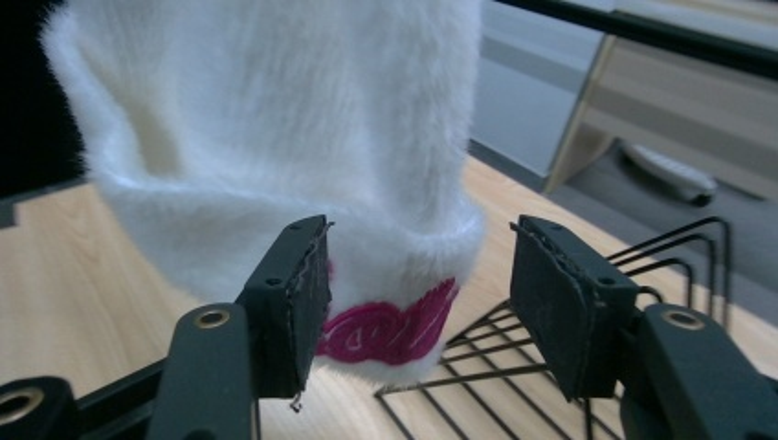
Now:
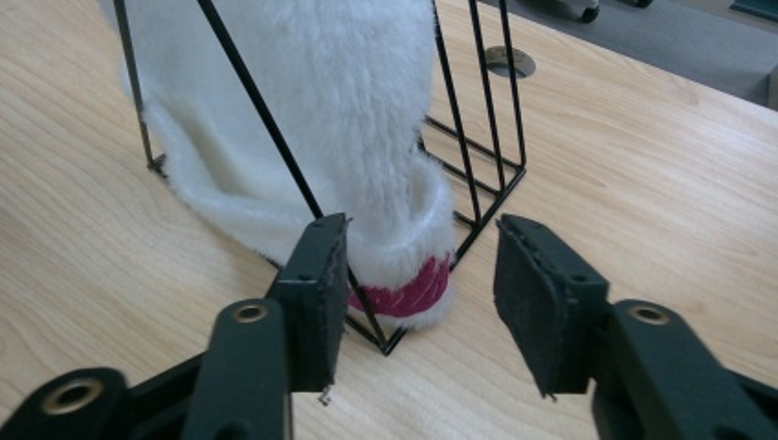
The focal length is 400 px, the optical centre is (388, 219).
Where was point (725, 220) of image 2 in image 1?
out of view
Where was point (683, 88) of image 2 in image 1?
out of view
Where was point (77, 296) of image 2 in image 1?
out of view
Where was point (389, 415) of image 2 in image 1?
out of view
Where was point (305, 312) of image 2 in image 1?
on the gripper
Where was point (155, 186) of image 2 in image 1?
[378, 416]
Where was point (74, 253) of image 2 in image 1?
out of view
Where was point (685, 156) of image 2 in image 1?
out of view
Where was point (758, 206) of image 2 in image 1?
out of view
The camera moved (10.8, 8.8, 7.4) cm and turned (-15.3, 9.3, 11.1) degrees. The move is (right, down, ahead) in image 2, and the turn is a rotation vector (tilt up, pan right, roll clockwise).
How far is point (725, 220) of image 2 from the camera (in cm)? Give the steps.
In image 1: out of view, so can't triangulate
Depth ≈ 26.4 cm
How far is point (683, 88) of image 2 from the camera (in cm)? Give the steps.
In image 1: out of view, so can't triangulate
Depth ≈ 35.2 cm
